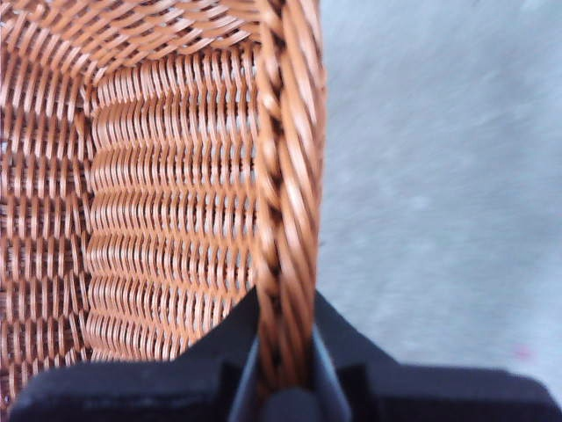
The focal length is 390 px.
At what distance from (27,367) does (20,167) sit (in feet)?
0.38

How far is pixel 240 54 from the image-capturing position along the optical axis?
207 millimetres

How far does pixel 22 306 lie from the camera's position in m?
0.23

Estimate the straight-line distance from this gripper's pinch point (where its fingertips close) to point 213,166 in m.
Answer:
0.09

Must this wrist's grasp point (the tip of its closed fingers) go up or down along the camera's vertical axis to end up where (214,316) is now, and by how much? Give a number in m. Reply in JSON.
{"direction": "down", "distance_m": 0.027}

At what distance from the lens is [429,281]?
0.977 feet

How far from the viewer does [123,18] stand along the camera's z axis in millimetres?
203

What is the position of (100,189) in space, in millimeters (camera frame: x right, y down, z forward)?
(-115, -12, 245)

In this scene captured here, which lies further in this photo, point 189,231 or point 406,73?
point 406,73

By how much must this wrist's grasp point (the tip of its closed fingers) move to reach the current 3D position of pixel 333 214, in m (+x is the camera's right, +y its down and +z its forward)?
(0.037, -0.022, 0.191)

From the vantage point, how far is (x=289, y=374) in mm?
96

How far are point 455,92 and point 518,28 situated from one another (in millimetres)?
70

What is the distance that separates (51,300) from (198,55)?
0.17m

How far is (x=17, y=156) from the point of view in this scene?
0.23m

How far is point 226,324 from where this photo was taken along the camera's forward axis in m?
0.09

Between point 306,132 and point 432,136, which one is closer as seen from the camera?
point 306,132

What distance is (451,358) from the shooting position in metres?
0.29

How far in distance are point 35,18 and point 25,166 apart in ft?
0.27

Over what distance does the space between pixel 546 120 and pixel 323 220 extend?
0.595ft

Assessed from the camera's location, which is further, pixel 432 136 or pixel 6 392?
pixel 432 136

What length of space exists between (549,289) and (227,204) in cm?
23.3

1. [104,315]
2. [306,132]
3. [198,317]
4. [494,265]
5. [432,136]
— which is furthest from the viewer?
[432,136]

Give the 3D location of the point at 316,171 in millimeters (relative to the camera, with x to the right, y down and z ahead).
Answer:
(7, -9, 97)

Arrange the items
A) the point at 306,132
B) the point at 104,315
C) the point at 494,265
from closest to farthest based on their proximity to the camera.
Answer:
1. the point at 306,132
2. the point at 104,315
3. the point at 494,265

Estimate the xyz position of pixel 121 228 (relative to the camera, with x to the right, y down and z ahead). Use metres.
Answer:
(-0.098, 0.011, 0.234)

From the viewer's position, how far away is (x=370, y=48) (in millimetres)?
341

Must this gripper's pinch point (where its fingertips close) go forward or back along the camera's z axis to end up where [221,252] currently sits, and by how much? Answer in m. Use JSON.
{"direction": "forward", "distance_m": 0.065}
